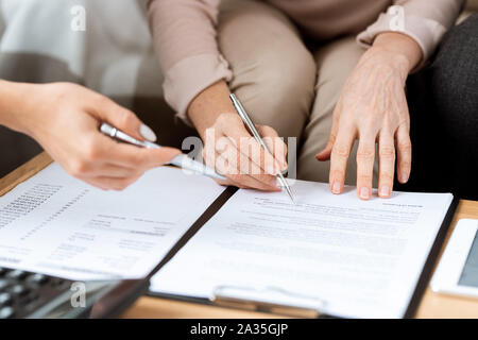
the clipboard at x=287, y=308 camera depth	78 cm.
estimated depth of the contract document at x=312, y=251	86 cm.
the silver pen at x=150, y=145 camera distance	87 cm.
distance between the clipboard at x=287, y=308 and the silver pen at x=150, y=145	20 cm.
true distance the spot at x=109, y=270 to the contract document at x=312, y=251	18 cm.
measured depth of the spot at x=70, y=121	83 cm.
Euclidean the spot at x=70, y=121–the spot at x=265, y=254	21 cm.
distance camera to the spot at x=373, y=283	81 cm.
